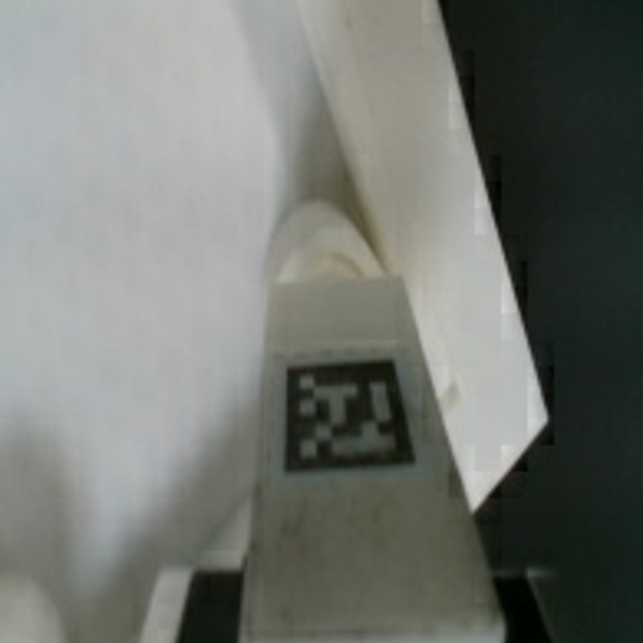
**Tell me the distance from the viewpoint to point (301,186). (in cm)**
15.4 cm from the camera.

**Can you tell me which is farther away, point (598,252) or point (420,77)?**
Point (598,252) lies farther out.

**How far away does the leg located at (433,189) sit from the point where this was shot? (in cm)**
13.2 cm.

